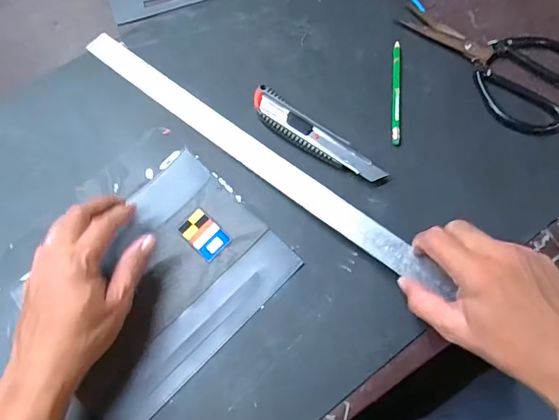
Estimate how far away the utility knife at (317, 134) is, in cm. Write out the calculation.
Opposite edges: (253, 97), (377, 181)
Real span across the view ≈ 15.8 cm
Span in pixels = √((377 − 253)² + (181 − 97)²) = 150 px
Focal length ≈ 420 px
Distance from the camera = focal length × real span / span in pixels = 420 × 15.8 / 150 = 44.2 cm
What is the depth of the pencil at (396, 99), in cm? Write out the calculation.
Opposite edges: (397, 40), (395, 146)
Real span across the view ≈ 11.8 cm
Span in pixels = √((397 − 395)² + (146 − 40)²) = 106 px
Distance from the camera = focal length × real span / span in pixels = 420 × 11.8 / 106 = 46.8 cm
